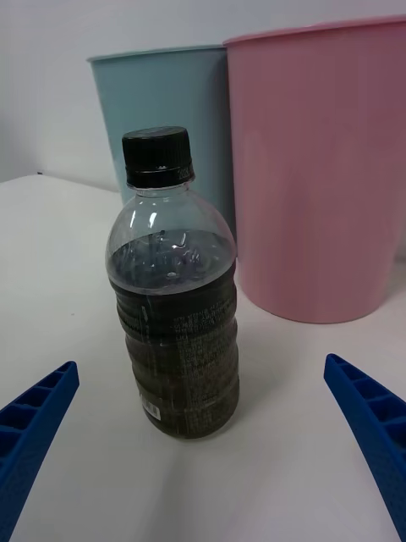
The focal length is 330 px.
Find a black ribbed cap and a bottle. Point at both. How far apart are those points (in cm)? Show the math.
Black ribbed cap: at (162, 157), depth ≈ 14.2 cm
Bottle: at (171, 268), depth ≈ 15.2 cm
Difference across the image ≈ 4.7 cm
Depth difference = 15.2 − 14.2 = 1.0 cm
Straight-line distance = √(difference across the image² + depth difference²) = √(4.7² + 1.0²) = 4.8 cm
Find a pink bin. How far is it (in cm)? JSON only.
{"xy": [319, 141], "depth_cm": 21.9}
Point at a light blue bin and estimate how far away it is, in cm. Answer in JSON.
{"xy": [194, 89], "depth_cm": 28.8}
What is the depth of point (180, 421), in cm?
20.4
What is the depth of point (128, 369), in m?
0.27
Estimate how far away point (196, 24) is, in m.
0.40
